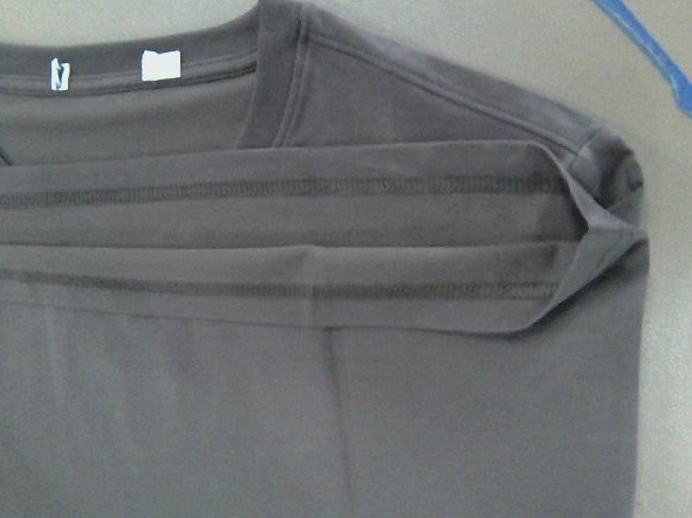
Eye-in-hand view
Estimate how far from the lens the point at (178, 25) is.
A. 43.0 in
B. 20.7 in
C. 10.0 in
C. 10.0 in
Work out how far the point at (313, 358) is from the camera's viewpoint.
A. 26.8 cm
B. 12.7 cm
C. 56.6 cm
A. 26.8 cm
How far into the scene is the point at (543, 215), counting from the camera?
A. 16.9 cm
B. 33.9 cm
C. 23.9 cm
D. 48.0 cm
C. 23.9 cm
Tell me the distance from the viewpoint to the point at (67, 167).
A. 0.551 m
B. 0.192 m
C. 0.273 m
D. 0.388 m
C. 0.273 m
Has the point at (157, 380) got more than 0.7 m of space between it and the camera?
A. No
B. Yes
A. No
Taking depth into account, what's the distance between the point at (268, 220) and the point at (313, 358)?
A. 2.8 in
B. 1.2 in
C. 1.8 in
A. 2.8 in
